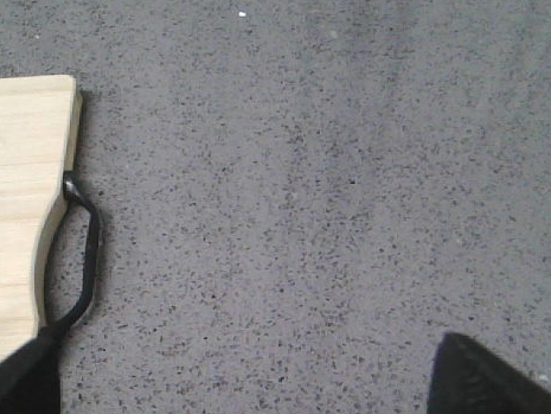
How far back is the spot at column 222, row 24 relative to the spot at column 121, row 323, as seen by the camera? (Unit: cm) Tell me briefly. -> By about 15.4 cm.
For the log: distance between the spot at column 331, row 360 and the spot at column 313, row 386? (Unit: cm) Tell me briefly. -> 1.5 cm or so.
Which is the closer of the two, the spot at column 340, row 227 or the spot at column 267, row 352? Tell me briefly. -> Looks like the spot at column 267, row 352.
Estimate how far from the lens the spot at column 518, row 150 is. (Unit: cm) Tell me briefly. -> Around 35.8 cm.
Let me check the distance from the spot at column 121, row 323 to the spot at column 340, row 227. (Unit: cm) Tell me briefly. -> Best guess: 12.7 cm.
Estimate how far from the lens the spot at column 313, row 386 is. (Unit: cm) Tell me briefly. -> The depth is 26.4 cm.
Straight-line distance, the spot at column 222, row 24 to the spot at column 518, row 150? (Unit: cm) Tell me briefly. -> About 22.6 cm apart.
